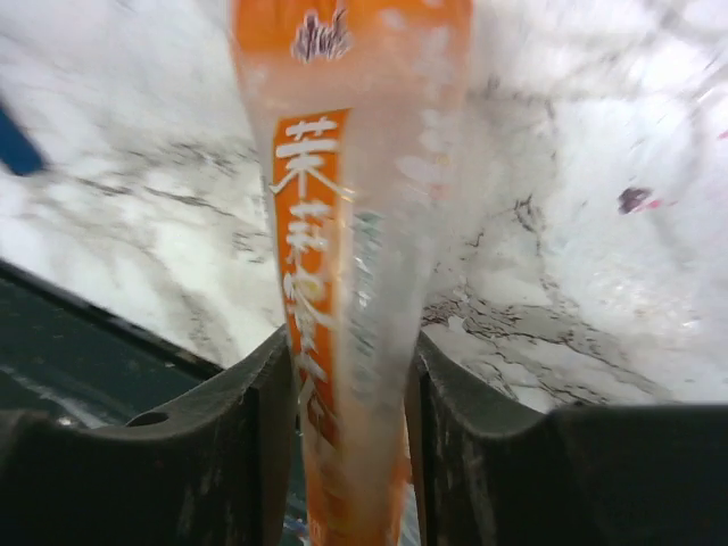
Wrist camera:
Q: what is distance of the point at (697, 146) to the camera
I need it in cm.
A: 13.7
Q: How far away does the point at (339, 63) sit from the point where this was shot, in cm?
A: 11.1
Q: How far from the camera would you say the point at (159, 360) is, in cm?
A: 24.0
